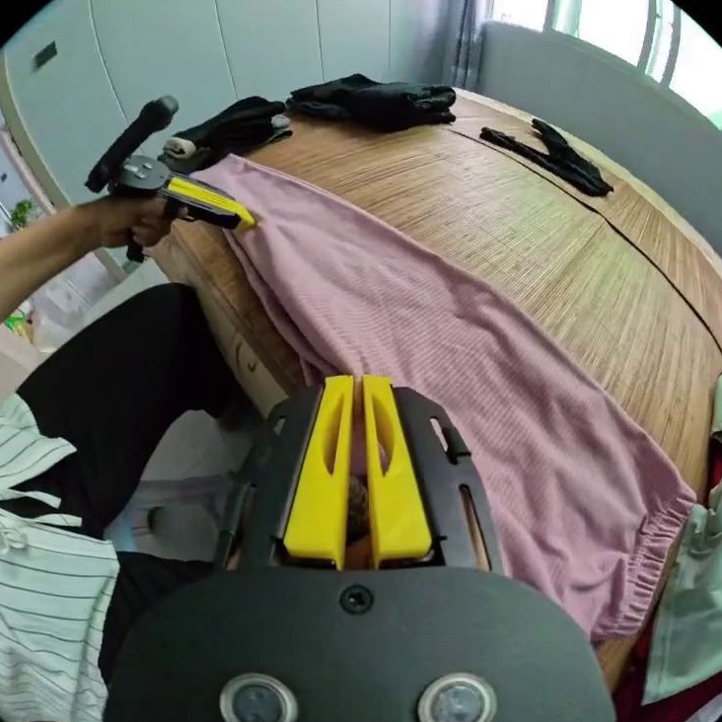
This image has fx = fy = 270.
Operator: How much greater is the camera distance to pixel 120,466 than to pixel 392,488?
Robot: ~17.6 centimeters
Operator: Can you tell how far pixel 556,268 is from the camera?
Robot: ~34.1 centimeters
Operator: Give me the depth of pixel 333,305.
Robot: ~28.0 centimeters
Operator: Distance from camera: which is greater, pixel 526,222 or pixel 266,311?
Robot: pixel 526,222
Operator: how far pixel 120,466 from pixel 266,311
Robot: ~26.9 centimeters
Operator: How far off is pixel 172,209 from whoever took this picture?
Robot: ~24.1 centimeters
